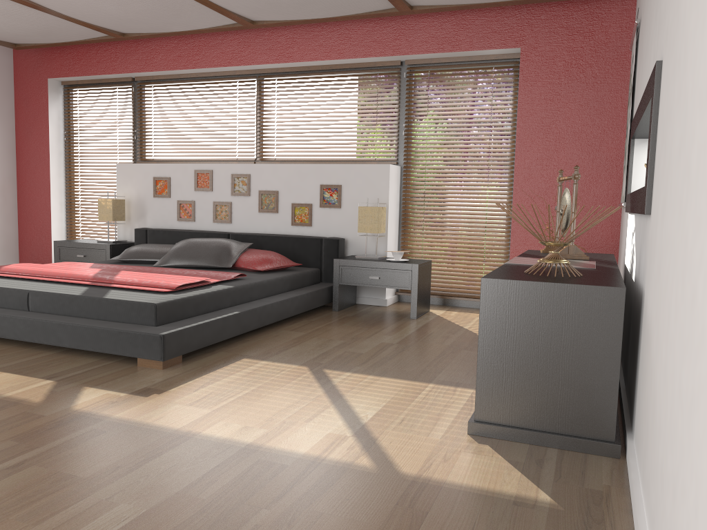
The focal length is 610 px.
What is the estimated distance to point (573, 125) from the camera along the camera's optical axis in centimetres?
465

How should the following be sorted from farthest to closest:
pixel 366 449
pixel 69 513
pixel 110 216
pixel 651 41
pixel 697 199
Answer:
pixel 110 216, pixel 651 41, pixel 366 449, pixel 69 513, pixel 697 199

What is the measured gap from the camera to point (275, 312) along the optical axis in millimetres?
4142

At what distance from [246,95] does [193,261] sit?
6.21 feet

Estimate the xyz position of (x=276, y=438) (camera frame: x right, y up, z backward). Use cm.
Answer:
(-28, -64, -226)

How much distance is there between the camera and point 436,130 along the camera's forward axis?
5.21 meters

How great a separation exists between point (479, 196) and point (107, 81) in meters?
4.10

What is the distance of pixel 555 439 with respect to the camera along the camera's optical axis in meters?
2.23

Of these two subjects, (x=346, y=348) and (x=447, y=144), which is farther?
(x=447, y=144)

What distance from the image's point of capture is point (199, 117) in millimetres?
6064

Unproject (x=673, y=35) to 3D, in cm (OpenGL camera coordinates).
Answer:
(91, 65, -174)

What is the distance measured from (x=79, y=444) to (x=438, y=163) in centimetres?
381

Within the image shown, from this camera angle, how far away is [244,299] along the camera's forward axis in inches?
161

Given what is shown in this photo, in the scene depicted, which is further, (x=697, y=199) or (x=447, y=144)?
(x=447, y=144)

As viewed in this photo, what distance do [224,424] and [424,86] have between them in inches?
149

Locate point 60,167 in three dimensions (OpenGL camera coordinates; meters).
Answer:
(-3.23, 1.08, -6.75)

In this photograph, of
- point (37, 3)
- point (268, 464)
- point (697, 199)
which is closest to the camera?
point (697, 199)

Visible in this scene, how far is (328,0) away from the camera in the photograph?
4.45m

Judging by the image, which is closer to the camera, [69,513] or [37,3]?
[69,513]

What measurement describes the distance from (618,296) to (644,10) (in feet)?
6.63

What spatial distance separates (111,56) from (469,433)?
5.54 meters

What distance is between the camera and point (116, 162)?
21.4 ft

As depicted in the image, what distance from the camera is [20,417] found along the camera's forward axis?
2.40 meters
